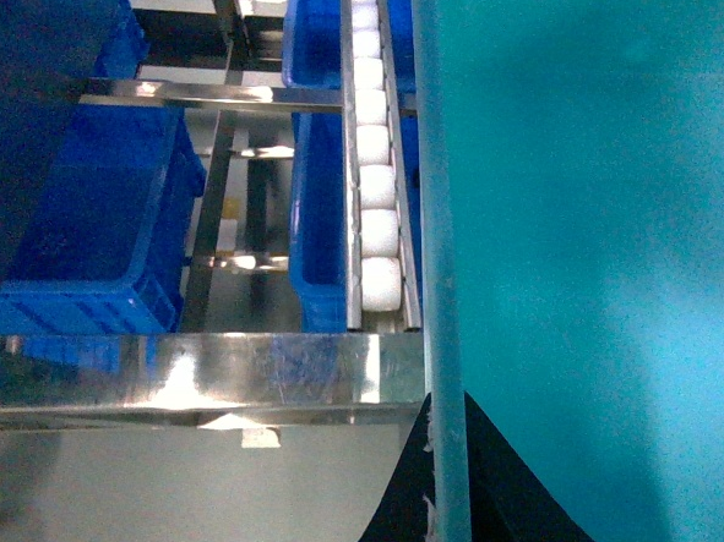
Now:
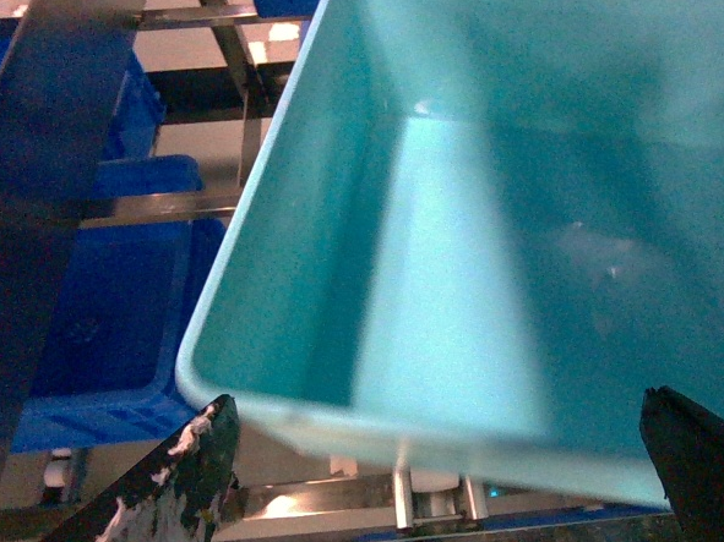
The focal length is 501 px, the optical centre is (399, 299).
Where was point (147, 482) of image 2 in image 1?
on the gripper
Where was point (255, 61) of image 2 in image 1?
[243, 13]
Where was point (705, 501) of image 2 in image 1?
on the gripper
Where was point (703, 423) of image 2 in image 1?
on the gripper
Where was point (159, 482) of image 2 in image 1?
on the gripper
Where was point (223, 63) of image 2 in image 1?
[212, 10]
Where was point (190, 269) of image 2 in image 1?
[167, 185]
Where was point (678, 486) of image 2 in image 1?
on the gripper
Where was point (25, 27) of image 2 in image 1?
out of view
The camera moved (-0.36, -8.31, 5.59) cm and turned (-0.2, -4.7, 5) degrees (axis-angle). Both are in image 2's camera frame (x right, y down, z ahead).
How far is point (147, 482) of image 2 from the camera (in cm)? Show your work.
In image 1: it moves with the camera, so can't triangulate
Depth by eye ≈ 7.3 cm
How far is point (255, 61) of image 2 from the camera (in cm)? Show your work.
In image 1: (243, 13)
Lens distortion: small
Corrected for the turn = (243, 13) rotated by (0.2, 4.7, -5) degrees = (263, 30)
Shift in y = 30 − 61 = -31 px
Pixels from centre = 30 − 299 = -269 px
Depth = (focal length × move down − pixels from centre × move ahead) / shift = (501 × (-8.31) − (-269) × 5.59) / (-31) = (-4163.31 − (-1503.71)) / (-31) = -2659.6 / (-31) = 85.8 cm
